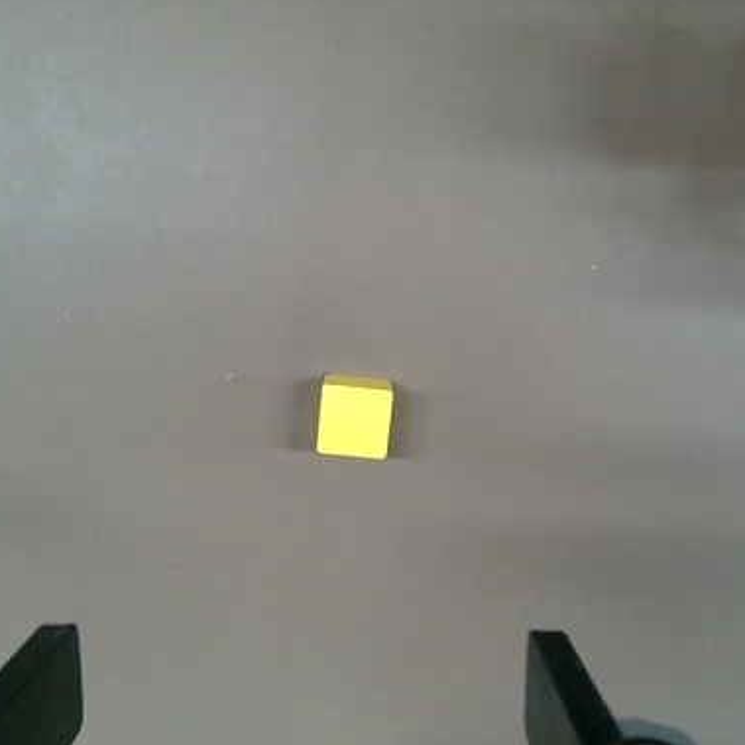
- fingertip approach offset of the yellow block (centimeters): 37.3
- TCP lateral offset to the yellow block (centimeters; use signs: + is right): +1.1
